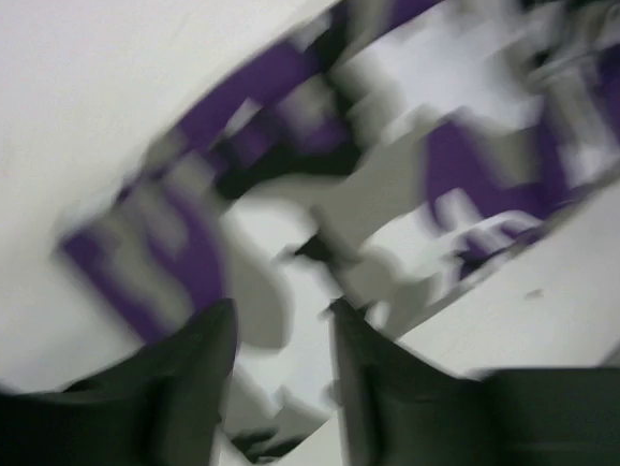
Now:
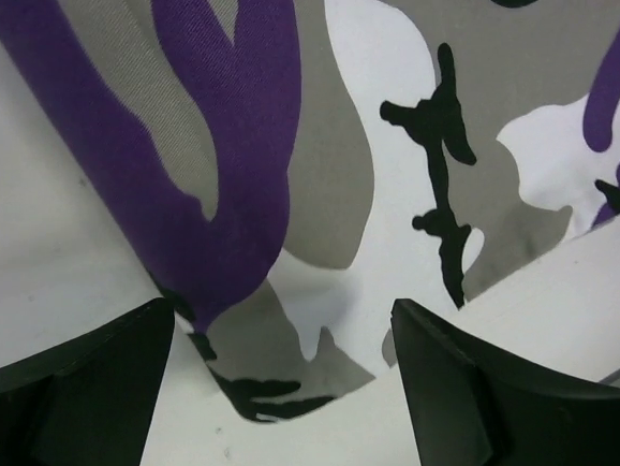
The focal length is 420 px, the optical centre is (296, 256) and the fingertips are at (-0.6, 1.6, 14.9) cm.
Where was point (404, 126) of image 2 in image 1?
[305, 253]
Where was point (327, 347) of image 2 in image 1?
[289, 399]
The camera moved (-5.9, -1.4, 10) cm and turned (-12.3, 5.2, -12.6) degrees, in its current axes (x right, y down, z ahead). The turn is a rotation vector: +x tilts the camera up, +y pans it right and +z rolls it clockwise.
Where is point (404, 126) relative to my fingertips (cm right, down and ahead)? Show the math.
Same point in image 1: (305, 253)
Lens distortion: small
Corrected for the turn = (305, 253) rotated by (12.3, -5.2, 12.6) degrees = (277, 160)
Disparity in x = 277 - 404 = -127 px
Pixels from centre = 277 - 296 = -19 px
Depth = (focal length * move right - pixels from centre * move ahead) / disparity = (420 * (-5.9) - (-19) * 10) / (-127) = (-2478 - (-190)) / (-127) = -2288 / (-127) = 18.0 cm
Right of the camera = (x - centre x) * depth / focal length = (404 - 296) * 18.0 / 420 = 4.6 cm
Down from the camera = (y - centre y) * depth / focal length = (126 - 256) * 18.0 / 420 = -5.6 cm
From the fingertips = (right, down, depth) - fingertips = (4.6, -5.6, 18.0) - (-0.6, 1.6, 14.9) = (5.2, -7.2, 3.1) cm
Is that point where the fingertips would close? no
